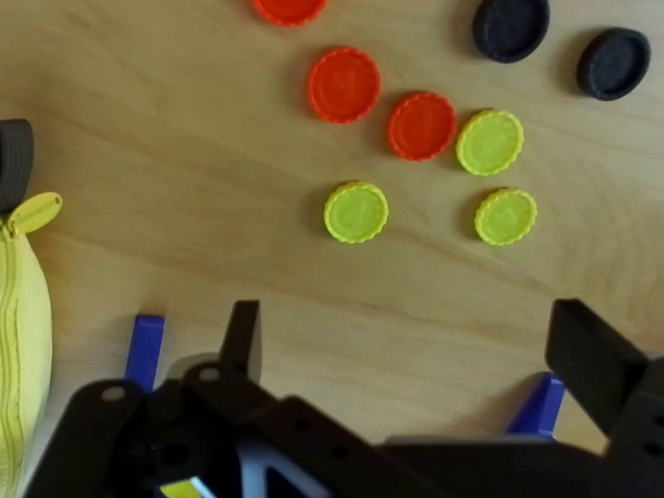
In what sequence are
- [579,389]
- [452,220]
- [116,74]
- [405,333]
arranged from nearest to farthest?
[579,389], [116,74], [452,220], [405,333]

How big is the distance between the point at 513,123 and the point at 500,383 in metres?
0.184

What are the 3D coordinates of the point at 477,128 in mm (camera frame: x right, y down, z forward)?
(68, -57, 256)

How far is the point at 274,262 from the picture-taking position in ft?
0.916

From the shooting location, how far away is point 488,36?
0.766ft

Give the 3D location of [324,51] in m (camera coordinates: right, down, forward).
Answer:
(-0.003, -0.083, 0.228)

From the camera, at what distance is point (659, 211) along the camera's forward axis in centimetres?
31.1

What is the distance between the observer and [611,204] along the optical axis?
11.88 inches

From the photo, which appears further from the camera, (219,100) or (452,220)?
(452,220)

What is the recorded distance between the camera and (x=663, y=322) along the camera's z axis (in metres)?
0.361

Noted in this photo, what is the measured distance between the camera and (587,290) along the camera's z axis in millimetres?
333

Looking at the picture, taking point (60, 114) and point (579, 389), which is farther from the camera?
point (60, 114)

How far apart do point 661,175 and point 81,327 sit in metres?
0.318

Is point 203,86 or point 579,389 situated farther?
point 203,86

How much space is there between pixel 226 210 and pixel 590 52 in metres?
0.181

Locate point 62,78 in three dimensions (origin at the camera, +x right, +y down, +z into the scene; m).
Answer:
(-0.109, -0.069, 0.214)

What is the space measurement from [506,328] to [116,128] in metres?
0.250

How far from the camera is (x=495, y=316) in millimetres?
330

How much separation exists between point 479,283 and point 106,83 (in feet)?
0.723

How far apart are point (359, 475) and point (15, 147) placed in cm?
17.7

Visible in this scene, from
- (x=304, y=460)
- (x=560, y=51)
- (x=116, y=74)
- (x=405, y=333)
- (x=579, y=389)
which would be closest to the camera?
(x=304, y=460)

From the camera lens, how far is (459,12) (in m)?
0.231

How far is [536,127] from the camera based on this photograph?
26.7cm
